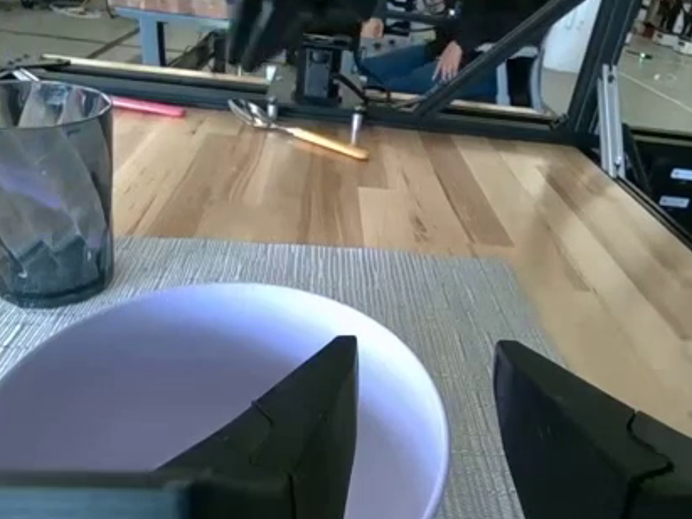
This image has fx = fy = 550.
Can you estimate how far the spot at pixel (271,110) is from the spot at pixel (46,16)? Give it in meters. 4.676 meters
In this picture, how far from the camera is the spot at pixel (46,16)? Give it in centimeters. 443.7 centimeters
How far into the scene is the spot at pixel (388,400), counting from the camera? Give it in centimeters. 21.8 centimeters
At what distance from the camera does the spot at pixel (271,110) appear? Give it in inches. 27.3 inches
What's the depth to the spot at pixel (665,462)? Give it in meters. 0.059 meters
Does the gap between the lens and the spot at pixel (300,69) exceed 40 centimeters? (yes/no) Yes
